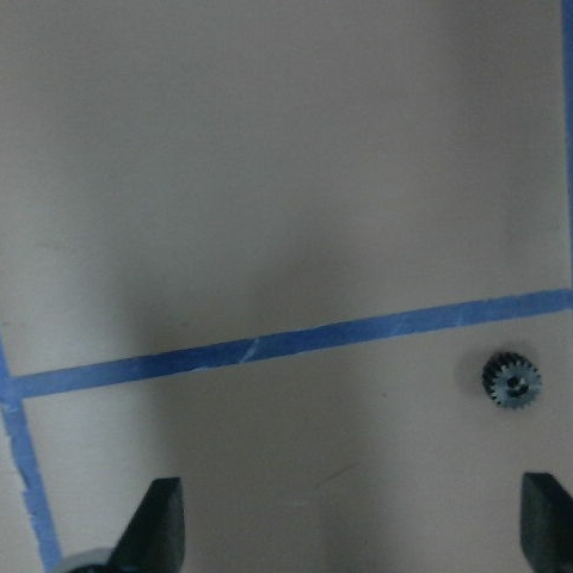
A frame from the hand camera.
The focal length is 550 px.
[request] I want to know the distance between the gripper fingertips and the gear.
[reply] approx. 10.3 centimetres
